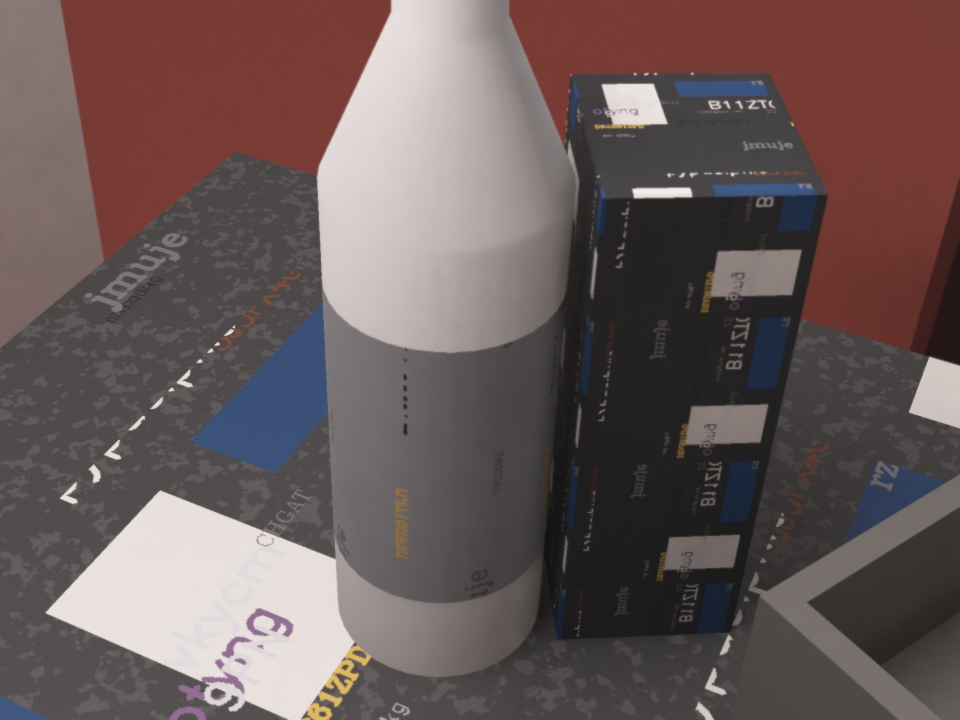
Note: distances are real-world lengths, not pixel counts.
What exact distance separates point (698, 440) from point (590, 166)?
0.101 meters

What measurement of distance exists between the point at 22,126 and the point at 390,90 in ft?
1.542

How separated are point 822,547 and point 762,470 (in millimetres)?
105

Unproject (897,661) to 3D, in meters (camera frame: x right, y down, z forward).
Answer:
(0.152, 0.109, 0.515)

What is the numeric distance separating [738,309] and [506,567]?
0.122m

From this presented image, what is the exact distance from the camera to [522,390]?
43.2cm

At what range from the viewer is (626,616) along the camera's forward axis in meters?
0.515

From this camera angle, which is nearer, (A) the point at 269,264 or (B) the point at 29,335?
(B) the point at 29,335

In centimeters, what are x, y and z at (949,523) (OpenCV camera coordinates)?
(15.8, 5.5, 47.8)

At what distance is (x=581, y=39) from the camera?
2876 mm

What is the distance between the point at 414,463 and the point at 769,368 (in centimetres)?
11.5

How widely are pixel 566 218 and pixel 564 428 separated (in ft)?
0.331

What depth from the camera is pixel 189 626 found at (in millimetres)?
521

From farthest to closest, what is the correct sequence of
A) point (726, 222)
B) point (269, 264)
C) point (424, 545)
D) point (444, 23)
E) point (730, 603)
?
point (269, 264) > point (730, 603) > point (424, 545) > point (726, 222) > point (444, 23)

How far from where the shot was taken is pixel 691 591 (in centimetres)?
50.9

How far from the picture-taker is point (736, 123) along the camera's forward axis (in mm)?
431

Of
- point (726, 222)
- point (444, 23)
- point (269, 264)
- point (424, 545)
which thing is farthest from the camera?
point (269, 264)

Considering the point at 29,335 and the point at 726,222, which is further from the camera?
the point at 29,335

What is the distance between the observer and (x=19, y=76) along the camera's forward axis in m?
0.773

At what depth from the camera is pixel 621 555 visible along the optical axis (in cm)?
49.4

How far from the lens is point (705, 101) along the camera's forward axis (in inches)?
17.35

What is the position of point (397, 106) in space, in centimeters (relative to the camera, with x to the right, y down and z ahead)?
(-2.2, -6.8, 38.1)

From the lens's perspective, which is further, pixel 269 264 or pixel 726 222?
pixel 269 264
